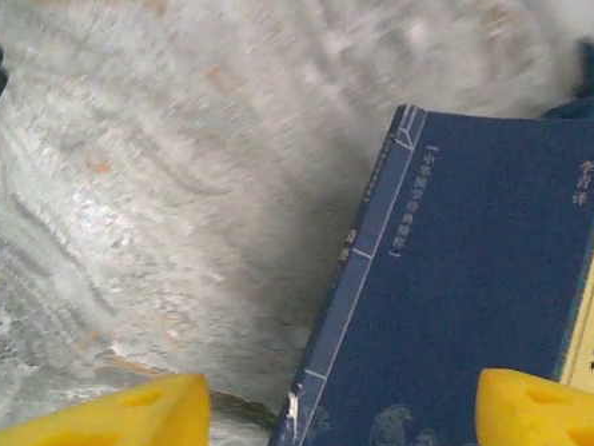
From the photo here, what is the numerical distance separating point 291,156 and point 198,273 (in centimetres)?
6.9

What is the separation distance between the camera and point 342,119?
260mm

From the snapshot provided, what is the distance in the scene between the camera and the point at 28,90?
198 mm

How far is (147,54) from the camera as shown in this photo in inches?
8.51

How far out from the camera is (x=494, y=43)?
0.30 metres

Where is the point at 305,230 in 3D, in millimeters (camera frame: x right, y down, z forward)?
(4, 3, 254)

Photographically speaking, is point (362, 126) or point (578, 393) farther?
point (362, 126)

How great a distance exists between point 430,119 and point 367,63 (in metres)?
0.08

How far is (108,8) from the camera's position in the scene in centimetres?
20.9

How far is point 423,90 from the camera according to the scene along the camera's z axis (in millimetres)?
282

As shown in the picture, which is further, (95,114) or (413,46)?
(413,46)

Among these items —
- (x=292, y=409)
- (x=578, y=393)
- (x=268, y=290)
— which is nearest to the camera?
(x=578, y=393)

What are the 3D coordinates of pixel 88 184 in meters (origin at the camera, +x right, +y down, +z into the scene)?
(-0.082, -0.015, 0.210)

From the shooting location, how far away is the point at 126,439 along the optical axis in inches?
2.76

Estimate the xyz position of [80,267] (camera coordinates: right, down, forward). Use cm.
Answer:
(-8.5, 1.7, 21.0)

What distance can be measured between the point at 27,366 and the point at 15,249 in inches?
1.76

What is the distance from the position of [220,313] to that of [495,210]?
12.7cm

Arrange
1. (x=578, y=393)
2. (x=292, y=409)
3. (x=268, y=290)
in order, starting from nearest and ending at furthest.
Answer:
(x=578, y=393), (x=292, y=409), (x=268, y=290)

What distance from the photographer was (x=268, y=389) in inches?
9.82

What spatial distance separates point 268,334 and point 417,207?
0.10 m

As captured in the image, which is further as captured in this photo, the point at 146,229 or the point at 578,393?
the point at 146,229

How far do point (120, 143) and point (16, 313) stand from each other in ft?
0.25

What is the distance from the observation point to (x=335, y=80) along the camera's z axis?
0.26 meters
